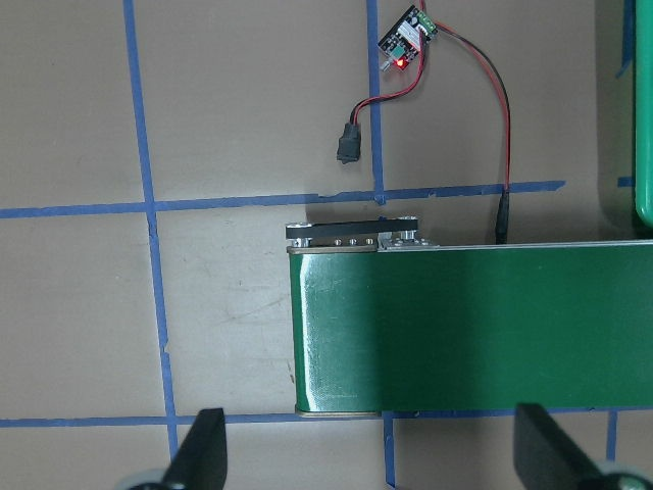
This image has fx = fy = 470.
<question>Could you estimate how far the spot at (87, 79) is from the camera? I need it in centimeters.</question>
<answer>Its depth is about 47.9 cm.</answer>
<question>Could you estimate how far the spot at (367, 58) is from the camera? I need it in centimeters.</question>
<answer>Its depth is about 46.4 cm.</answer>
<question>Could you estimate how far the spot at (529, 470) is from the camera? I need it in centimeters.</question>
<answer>Its depth is about 13.4 cm.</answer>
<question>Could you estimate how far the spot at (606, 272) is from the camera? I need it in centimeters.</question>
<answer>Its depth is about 41.3 cm.</answer>
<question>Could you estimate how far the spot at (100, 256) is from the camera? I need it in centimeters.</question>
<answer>Its depth is about 50.5 cm.</answer>
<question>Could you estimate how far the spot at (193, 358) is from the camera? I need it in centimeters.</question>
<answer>Its depth is about 51.7 cm.</answer>
